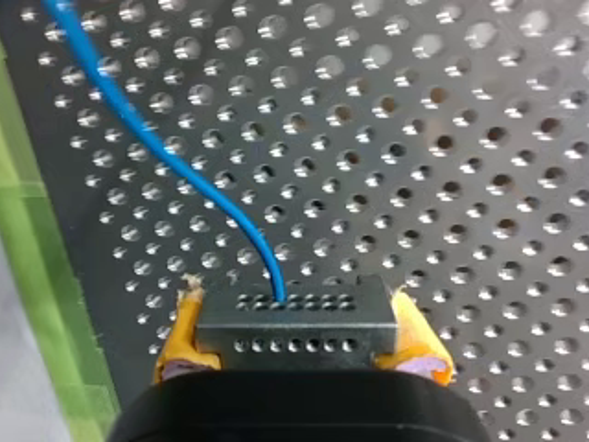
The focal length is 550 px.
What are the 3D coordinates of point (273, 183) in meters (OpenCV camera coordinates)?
(-0.010, -0.017, 0.257)

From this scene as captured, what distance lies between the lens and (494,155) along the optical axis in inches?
9.09

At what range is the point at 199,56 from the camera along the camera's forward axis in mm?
244

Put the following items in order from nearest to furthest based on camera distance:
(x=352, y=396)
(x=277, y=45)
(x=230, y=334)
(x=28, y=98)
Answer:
(x=352, y=396), (x=230, y=334), (x=277, y=45), (x=28, y=98)

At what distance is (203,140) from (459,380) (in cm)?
17.0

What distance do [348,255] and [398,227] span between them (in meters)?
0.03

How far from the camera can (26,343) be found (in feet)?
1.10

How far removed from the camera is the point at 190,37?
242 millimetres

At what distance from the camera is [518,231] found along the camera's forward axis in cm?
24.0

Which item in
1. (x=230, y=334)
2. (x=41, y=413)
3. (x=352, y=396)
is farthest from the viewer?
(x=41, y=413)

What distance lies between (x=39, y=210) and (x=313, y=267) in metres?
0.15

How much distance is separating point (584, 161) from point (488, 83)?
1.94 inches

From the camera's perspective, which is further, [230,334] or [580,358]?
[580,358]

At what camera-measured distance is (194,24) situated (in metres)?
0.24

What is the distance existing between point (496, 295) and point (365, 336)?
0.530ft

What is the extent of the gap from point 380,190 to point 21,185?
0.19 metres

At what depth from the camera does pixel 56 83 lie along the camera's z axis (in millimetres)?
264

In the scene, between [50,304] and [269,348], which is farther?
[50,304]

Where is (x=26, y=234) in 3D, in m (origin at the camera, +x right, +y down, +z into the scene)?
(-0.146, 0.008, 0.301)

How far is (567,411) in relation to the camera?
0.27 meters

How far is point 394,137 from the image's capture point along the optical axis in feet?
0.78

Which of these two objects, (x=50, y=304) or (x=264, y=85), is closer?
(x=264, y=85)

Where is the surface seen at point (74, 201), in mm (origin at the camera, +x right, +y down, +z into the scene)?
(-114, -10, 286)
